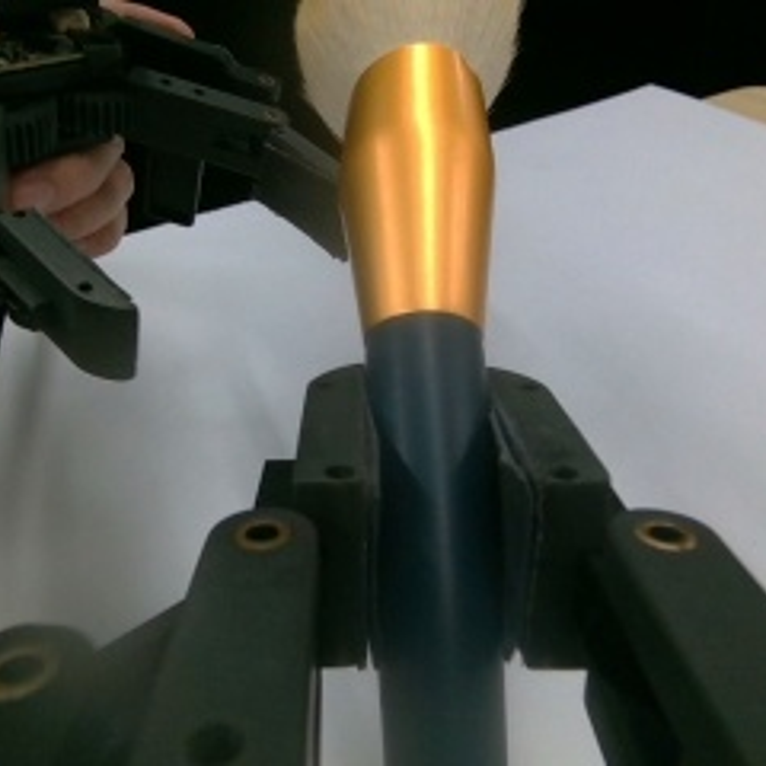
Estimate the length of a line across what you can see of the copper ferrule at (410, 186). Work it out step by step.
Actual size: about 1.9 cm
Edges: (339, 186), (489, 186)
Size in the image = 489 - 339 = 150 px
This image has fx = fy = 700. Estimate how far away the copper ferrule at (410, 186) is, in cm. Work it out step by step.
Depth = focal length * actual size / size in the image = 700 * 1.9 / 150 = 8.9 cm
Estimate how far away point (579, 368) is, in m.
0.303
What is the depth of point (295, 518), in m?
0.070
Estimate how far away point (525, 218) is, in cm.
41.3
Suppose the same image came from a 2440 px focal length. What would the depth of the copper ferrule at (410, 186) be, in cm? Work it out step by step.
Depth = focal length * actual size / size in the image = 2440 * 1.9 / 150 = 30.9 cm
